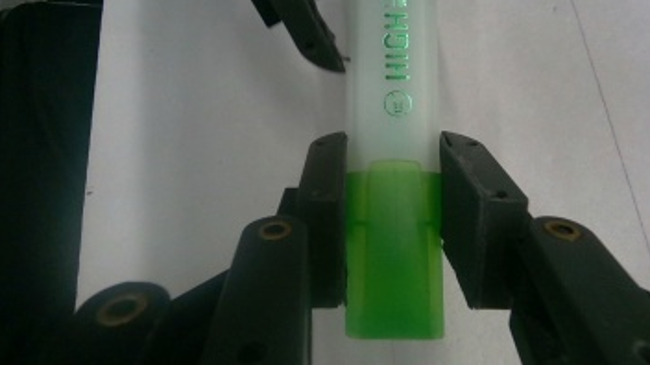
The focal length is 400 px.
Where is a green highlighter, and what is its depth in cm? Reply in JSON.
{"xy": [394, 251], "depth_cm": 8.0}
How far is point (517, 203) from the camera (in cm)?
7.1
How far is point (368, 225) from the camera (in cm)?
8.1
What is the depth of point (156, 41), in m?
0.167
